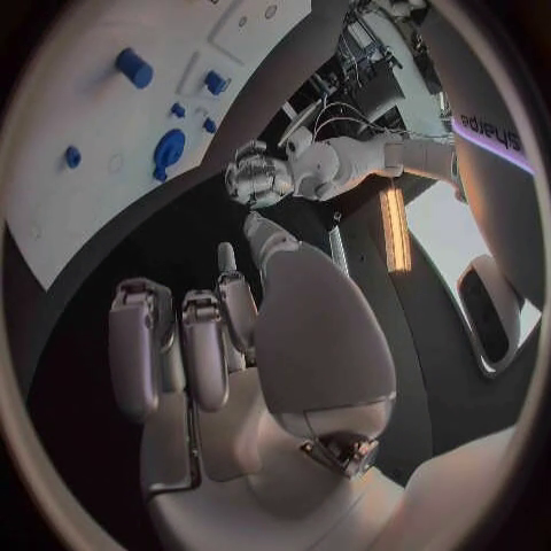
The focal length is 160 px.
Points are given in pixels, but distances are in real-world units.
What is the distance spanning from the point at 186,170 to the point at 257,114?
0.959ft

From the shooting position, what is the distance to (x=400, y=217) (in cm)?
62.4

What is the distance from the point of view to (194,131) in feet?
0.749

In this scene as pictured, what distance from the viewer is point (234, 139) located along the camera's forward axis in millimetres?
443

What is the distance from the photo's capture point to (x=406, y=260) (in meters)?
0.610

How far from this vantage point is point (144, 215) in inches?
10.94

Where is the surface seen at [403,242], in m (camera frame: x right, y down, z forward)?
(0.678, -0.136, 0.618)

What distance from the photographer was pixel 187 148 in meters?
0.254

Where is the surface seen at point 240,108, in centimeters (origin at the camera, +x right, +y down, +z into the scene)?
(-7.7, -34.0, 30.2)

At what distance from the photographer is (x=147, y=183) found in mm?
207

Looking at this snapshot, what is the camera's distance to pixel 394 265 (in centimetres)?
66.0

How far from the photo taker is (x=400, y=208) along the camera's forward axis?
2.037ft

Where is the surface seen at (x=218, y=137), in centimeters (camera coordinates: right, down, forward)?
(-14.2, -30.2, 34.4)
